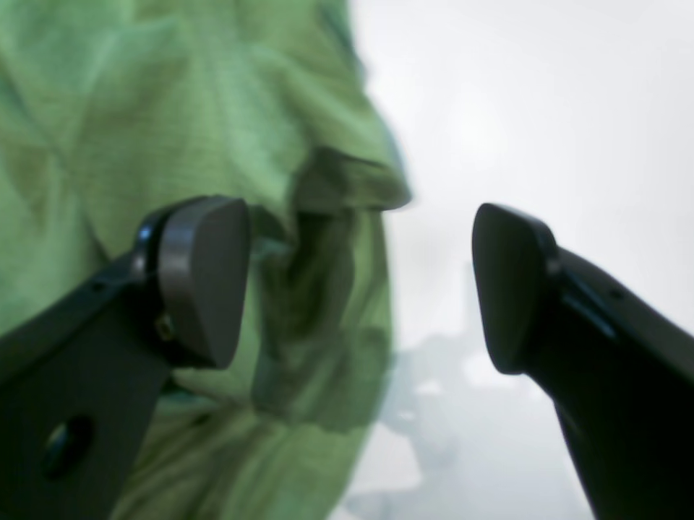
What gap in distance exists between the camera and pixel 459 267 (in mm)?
194

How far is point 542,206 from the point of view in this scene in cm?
18.4

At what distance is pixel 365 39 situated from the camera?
19.4cm

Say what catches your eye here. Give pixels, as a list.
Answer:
- t-shirt (72, 130)

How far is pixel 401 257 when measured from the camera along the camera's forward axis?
199mm

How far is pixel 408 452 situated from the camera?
0.688ft
